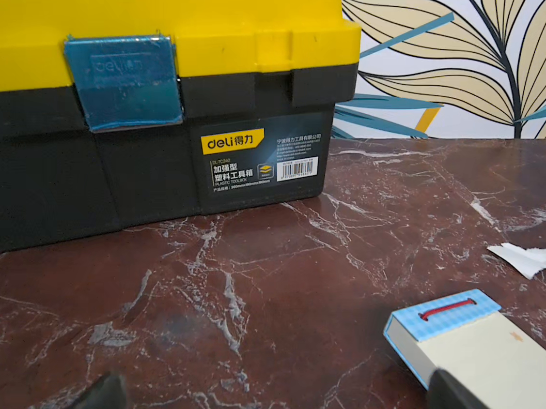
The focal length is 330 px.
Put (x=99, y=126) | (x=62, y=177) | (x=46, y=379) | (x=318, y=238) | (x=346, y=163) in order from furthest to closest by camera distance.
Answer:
(x=346, y=163) > (x=318, y=238) > (x=62, y=177) > (x=99, y=126) > (x=46, y=379)

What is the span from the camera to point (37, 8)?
7.75 inches

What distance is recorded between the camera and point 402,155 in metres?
0.424

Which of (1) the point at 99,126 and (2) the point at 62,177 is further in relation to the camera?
(2) the point at 62,177

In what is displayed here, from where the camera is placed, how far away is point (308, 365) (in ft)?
0.678

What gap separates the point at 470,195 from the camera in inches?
13.85

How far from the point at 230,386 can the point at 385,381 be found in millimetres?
94

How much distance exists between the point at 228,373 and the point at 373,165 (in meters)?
0.286

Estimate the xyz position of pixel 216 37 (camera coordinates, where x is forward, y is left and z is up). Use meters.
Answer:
(0.220, 0.039, 0.106)

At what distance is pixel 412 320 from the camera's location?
0.188m

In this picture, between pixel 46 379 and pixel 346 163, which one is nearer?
pixel 46 379

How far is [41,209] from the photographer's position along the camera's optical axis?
26.1 centimetres

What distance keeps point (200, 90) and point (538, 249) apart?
0.310 meters

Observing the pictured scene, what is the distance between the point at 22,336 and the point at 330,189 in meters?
0.290

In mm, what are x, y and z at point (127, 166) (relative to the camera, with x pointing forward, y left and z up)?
(260, 117, 28)

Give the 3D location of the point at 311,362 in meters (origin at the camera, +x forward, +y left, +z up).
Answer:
(0.208, -0.025, -0.094)

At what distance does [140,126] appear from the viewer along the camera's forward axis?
23.5 centimetres

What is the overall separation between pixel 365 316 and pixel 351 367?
3.9cm

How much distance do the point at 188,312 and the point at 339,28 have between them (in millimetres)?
225

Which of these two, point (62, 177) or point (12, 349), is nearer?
point (12, 349)

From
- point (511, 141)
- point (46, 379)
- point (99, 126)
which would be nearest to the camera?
point (46, 379)

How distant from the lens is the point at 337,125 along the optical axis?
0.481 meters

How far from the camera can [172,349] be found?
214 mm
